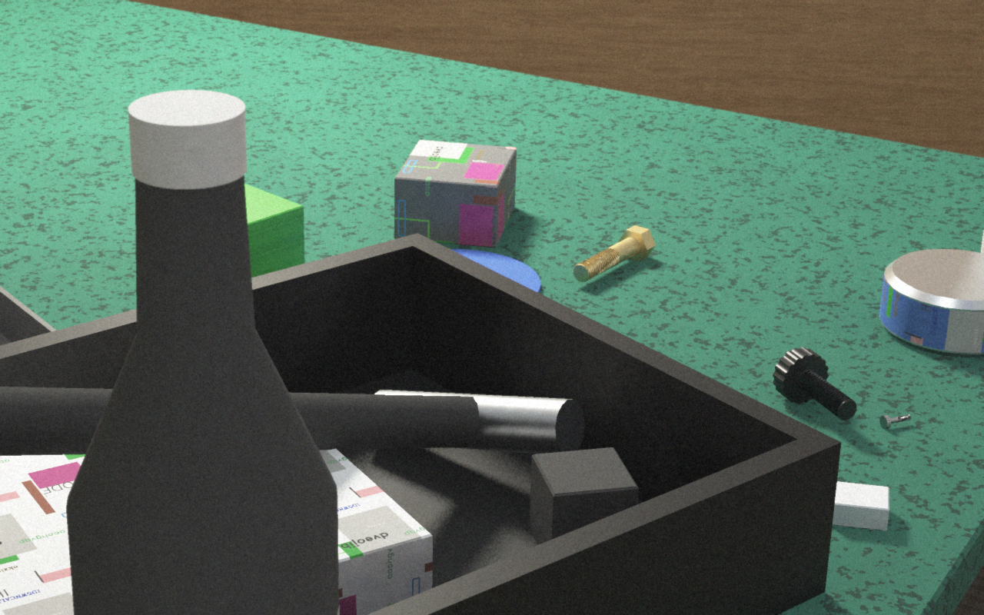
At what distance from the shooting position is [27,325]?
104.2cm

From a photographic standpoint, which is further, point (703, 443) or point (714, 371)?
point (714, 371)

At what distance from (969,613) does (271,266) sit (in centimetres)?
131.9

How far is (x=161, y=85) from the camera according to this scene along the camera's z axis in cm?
151.5

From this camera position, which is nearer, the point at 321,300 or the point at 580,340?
the point at 580,340

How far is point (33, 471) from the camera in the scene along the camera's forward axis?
0.81m

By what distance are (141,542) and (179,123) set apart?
4.43 inches

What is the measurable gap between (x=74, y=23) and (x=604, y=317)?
74.1cm

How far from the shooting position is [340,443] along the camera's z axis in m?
0.84

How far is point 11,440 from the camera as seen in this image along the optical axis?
0.68 m

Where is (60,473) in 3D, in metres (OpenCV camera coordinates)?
(-0.182, 0.070, 0.814)

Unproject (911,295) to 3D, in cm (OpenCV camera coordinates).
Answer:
(23.6, -0.7, 108.4)

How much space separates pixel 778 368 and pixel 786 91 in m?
2.52

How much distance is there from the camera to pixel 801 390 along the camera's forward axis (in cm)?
102.3

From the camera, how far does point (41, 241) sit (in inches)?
47.67

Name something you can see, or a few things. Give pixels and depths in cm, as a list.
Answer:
- cube [577,490]: 84.8 cm
- bolt [888,420]: 99.8 cm

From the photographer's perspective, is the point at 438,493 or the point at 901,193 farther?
the point at 901,193

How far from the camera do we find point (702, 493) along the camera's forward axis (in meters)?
0.78
